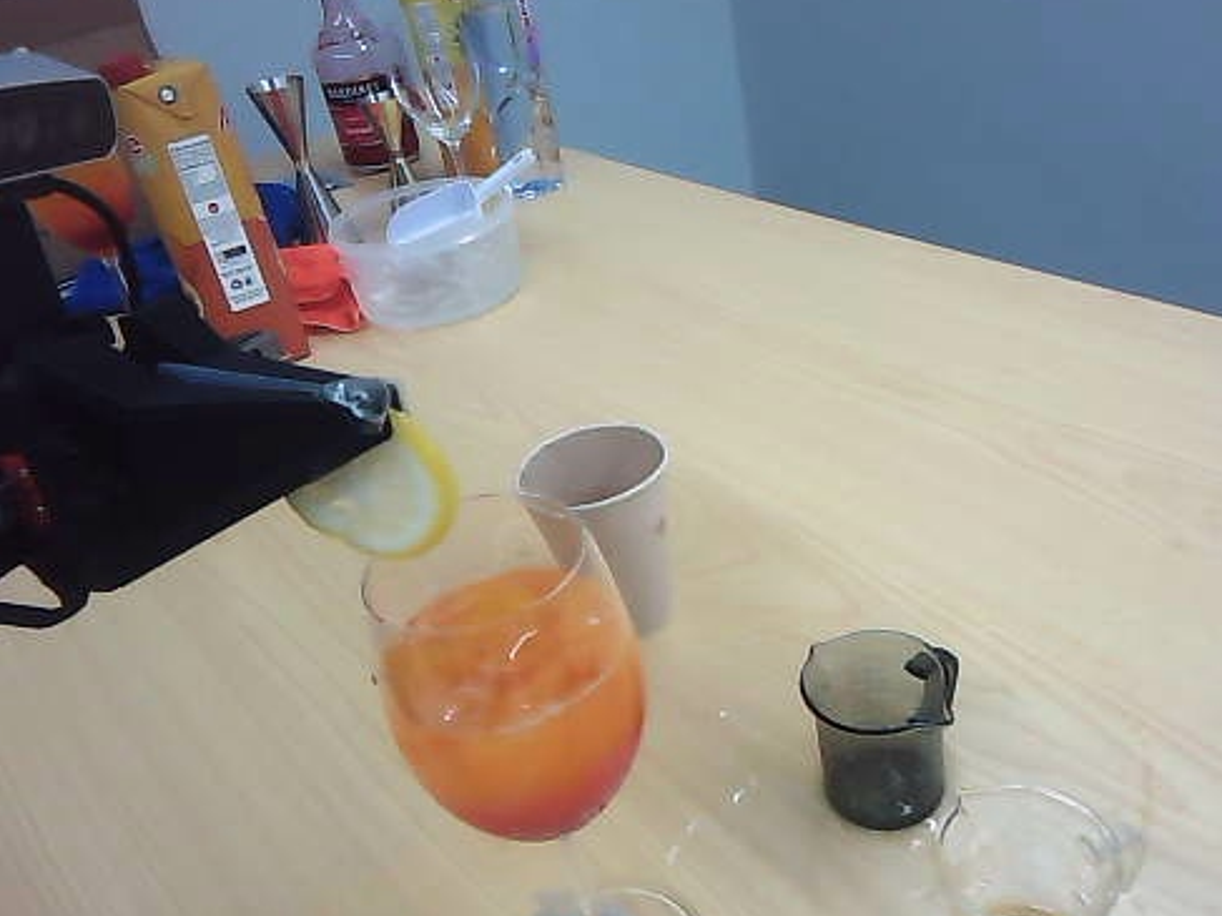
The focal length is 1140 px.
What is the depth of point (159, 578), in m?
0.70
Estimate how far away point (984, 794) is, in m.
0.47
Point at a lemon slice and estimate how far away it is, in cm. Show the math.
Pixel: (387, 503)
Edges: (339, 537), (443, 454)
Span in the image = √((443 − 339)² + (537 − 454)²) = 133 px
Real span ≈ 3.8 cm
Depth = focal length × real span ÷ span in the image = 1140 × 3.8 ÷ 133 = 32.6 cm
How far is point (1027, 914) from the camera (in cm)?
42.3
